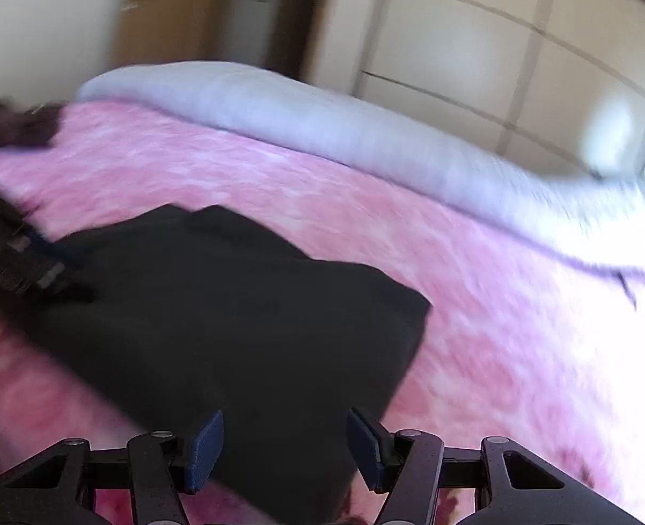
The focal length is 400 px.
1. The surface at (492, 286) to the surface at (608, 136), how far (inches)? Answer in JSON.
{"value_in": 63.5}
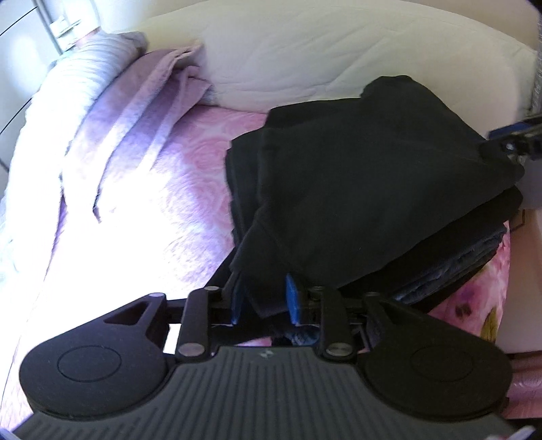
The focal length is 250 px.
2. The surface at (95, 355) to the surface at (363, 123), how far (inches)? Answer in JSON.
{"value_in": 11.8}
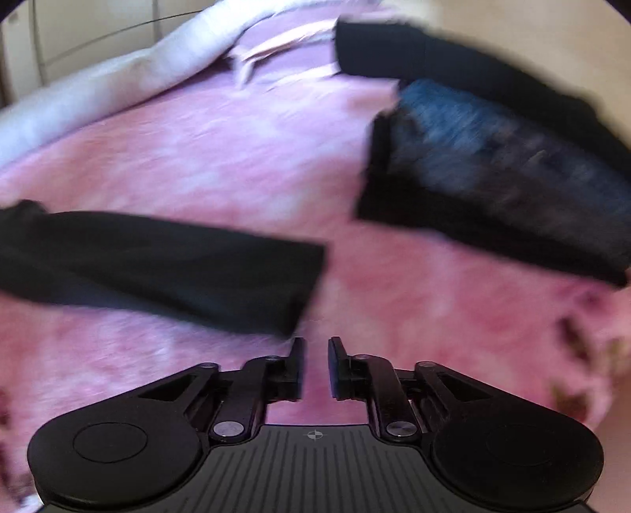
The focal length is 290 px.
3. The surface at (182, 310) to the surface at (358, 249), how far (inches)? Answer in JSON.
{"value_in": 6.7}
